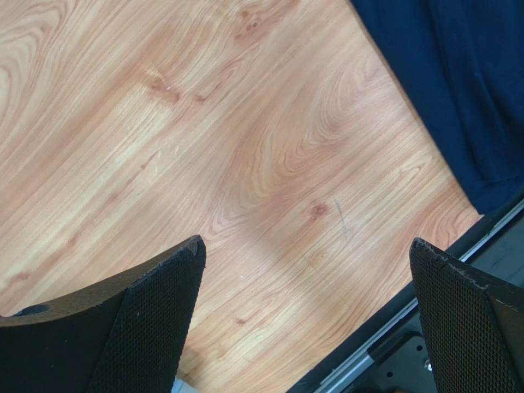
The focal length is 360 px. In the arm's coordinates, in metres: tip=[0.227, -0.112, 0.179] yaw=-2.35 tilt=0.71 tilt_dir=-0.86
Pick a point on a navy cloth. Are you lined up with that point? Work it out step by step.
Navy cloth: pixel (511, 82)
Spot straight below the gripper: (294, 189)
Gap right in the image ≈ 0.194 m
Gap up in the image ≈ 0.097 m
Image right, in the arm's axes = (cos(yaw), sin(yaw)) = (cos(-2.35), sin(-2.35)) = (-0.703, -0.711)
Image up, in the arm's axes = (-sin(yaw), cos(yaw)) = (0.711, -0.703)
Move = gap right × image right + gap up × image up = 0.194 × (-0.703, -0.711) + 0.097 × (0.711, -0.703) = (-0.067, -0.206) m
New position = tip + move = (0.227, -0.112) + (-0.067, -0.206) = (0.160, -0.318) m
Distance to move = √((-0.067)² + (-0.206)²) = 0.217 m
Lined up (within 0.02 m)? 0.217 ≥ 0.02, so no
